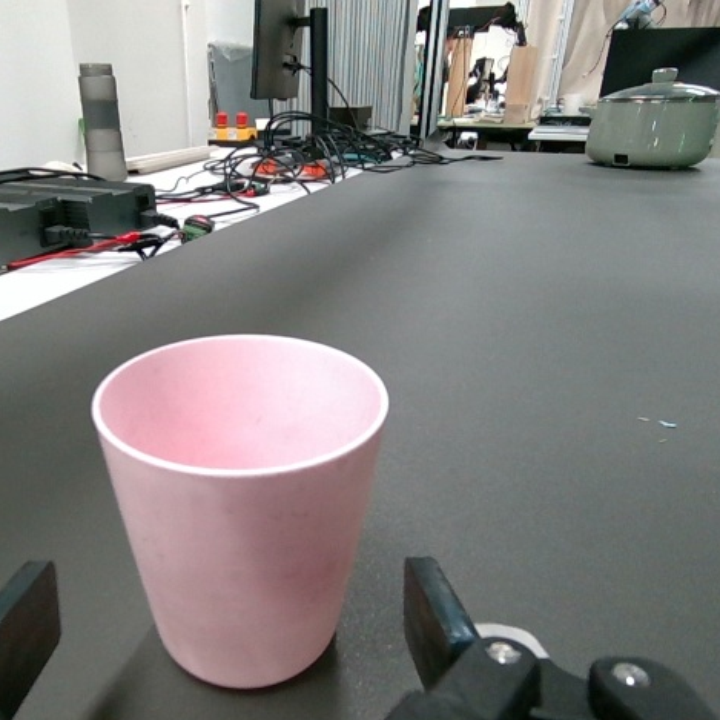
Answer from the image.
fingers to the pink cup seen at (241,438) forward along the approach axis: 3.3 centimetres.
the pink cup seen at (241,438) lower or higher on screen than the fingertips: Higher.
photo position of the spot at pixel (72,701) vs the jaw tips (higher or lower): Lower.
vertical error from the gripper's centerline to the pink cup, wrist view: 3.9 centimetres up.
